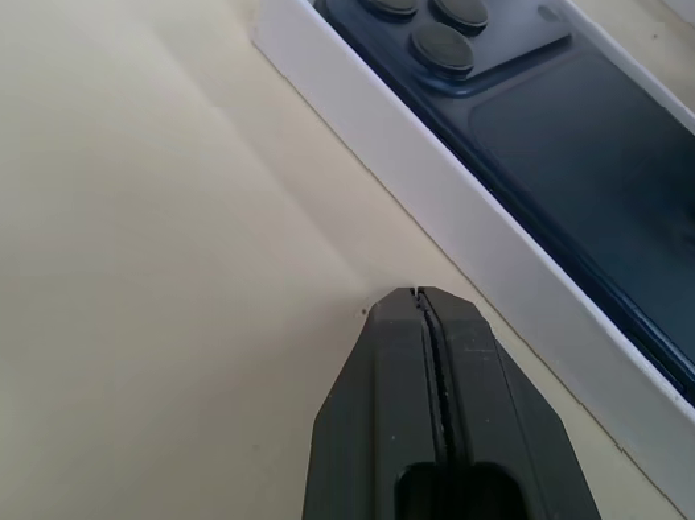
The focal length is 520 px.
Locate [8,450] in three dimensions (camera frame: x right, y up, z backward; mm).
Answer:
(-49, -28, -77)

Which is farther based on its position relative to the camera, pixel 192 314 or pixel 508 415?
pixel 192 314

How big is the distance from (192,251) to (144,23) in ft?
0.21

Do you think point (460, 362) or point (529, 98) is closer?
point (460, 362)

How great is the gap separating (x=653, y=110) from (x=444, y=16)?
63 mm

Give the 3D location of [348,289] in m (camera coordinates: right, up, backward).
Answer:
(0.000, -0.006, -0.102)

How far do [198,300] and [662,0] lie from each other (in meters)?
0.25

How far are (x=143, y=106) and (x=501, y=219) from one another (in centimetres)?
7.8

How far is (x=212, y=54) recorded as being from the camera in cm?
12.5

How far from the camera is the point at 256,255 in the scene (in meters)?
0.10

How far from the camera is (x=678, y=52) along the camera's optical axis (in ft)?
0.69

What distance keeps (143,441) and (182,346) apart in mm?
16

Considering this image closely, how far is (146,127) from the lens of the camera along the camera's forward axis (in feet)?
0.36

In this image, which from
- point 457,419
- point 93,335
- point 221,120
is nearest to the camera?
point 457,419

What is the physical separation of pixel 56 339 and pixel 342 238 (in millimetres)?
54

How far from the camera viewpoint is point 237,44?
0.13 m

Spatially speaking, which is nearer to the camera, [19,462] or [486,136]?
[19,462]

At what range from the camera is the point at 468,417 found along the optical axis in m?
0.06

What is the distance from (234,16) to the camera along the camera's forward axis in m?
0.13

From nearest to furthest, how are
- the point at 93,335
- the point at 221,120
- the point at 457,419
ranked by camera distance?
the point at 457,419, the point at 93,335, the point at 221,120

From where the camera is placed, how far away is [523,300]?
0.10 m

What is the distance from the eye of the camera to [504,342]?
0.10 metres

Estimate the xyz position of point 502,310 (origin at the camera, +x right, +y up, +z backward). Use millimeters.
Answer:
(32, -10, -105)
